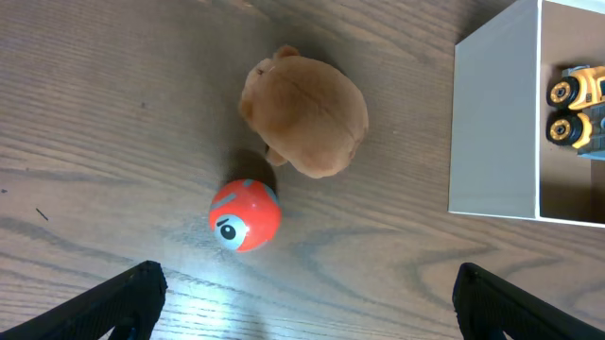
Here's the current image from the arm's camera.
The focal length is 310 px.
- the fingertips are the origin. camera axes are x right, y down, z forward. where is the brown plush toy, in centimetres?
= (0.0, -7.8, 12.8)
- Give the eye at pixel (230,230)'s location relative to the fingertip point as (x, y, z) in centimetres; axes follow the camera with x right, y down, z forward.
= (-5.4, 1.1, 13.3)
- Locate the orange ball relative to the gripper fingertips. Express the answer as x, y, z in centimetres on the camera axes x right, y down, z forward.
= (-4.4, 0.1, 13.2)
